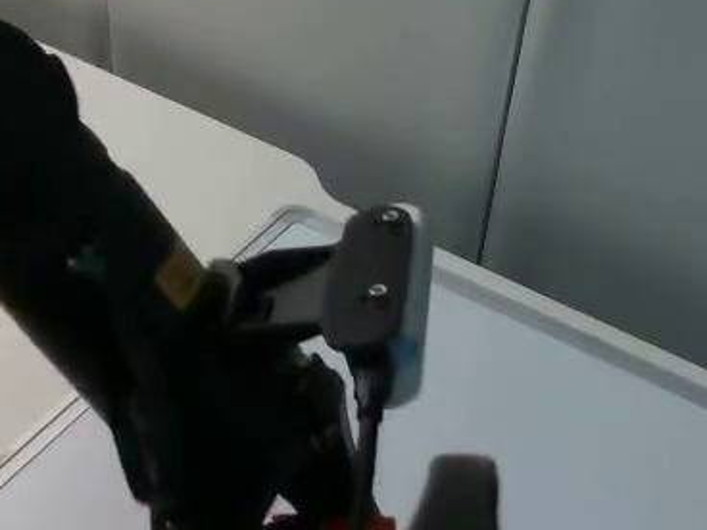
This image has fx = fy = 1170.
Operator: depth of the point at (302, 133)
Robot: Around 989mm
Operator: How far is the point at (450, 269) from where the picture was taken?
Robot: Around 844mm
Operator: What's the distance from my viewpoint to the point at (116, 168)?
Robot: Around 352mm
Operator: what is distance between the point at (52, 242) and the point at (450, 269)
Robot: Around 528mm
